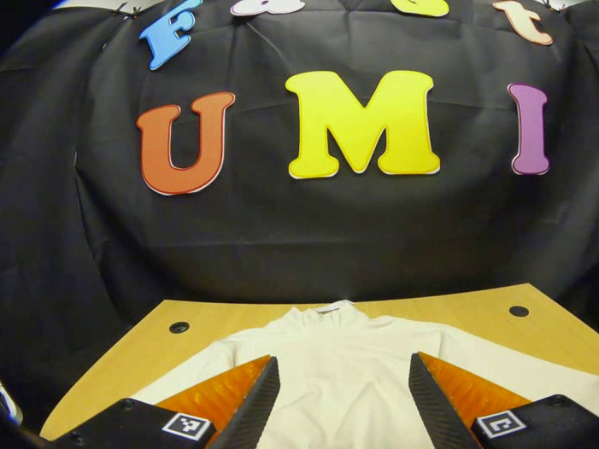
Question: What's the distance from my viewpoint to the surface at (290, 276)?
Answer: 659 mm.

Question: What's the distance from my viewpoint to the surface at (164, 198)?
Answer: 673 mm.

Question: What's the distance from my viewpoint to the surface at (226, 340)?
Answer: 510 mm.

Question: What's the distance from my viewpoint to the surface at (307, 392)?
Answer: 331 mm.

